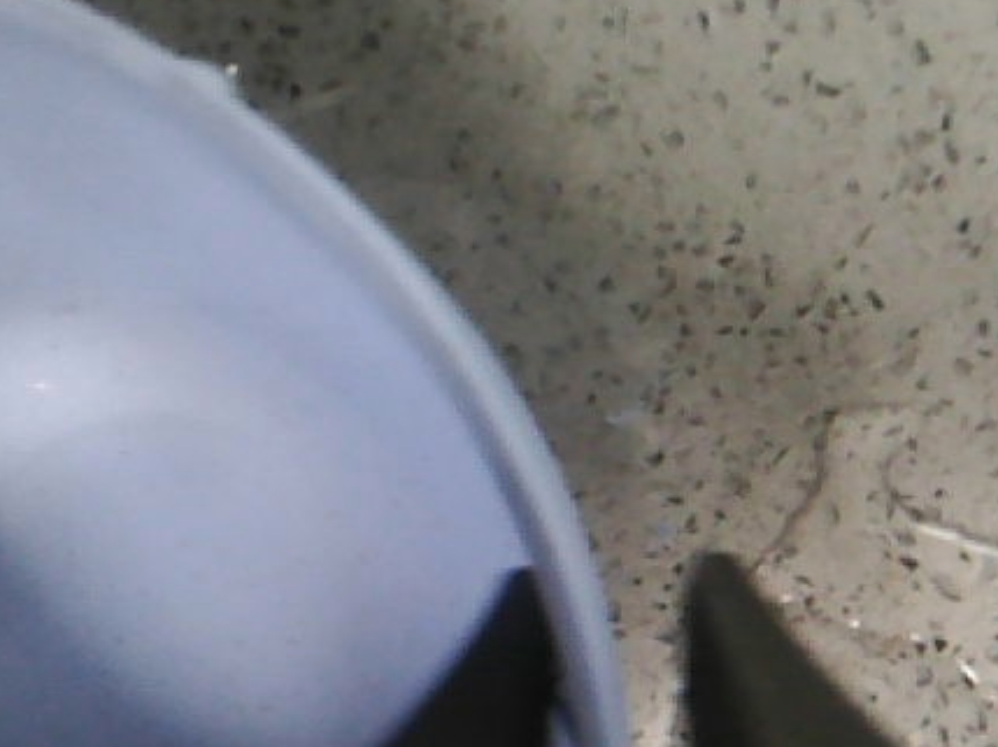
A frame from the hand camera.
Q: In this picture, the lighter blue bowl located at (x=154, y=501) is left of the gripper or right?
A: left
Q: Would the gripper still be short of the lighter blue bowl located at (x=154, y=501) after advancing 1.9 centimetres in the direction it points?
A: yes
